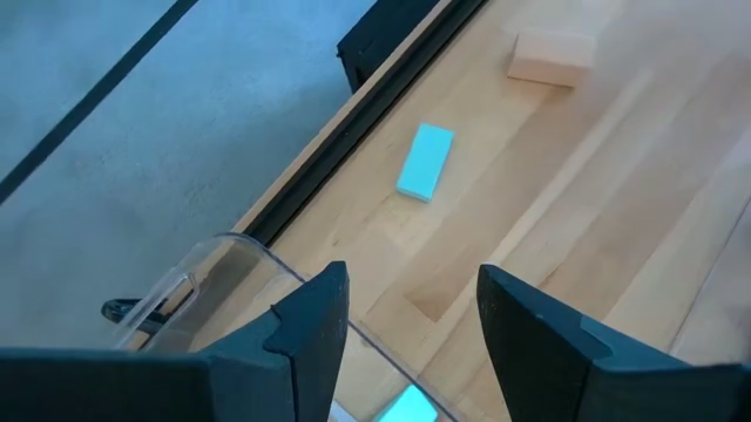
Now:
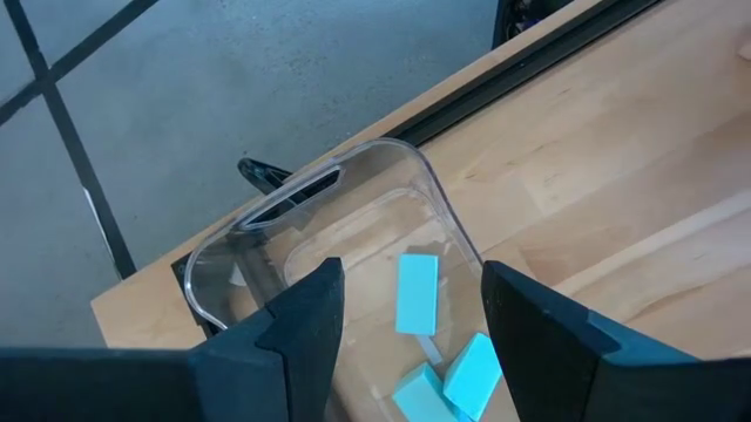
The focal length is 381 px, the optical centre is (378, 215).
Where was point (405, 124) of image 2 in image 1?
[261, 216]
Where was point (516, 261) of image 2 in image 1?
[405, 307]
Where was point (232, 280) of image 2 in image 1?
out of view
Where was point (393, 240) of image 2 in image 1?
hidden
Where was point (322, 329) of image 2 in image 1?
on the gripper
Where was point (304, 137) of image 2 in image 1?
hidden
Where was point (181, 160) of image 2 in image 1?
[88, 326]
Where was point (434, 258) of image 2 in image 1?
hidden
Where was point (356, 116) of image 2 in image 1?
hidden
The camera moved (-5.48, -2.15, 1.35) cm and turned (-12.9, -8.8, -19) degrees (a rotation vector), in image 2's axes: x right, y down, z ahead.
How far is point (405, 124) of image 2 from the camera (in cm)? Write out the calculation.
In image 1: (261, 216)
Lens distortion: small
Without the rotation = (261, 216) rotated by (12.9, 8.8, 19) degrees = (339, 103)
Disparity in x = 339 − 405 = -66 px
Pixels from centre = 339 − 378 = -39 px
Depth = (focal length × move right − pixels from centre × move ahead) ÷ disparity = (381 × (-5.48) − (-39) × 1.35) ÷ (-66) = (-2087.88 − (-52.65)) ÷ (-66) = -2035.23 ÷ (-66) = 30.8 cm
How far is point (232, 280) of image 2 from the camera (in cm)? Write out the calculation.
In image 1: out of view, so can't triangulate
Estimated depth ≈ 32.7 cm
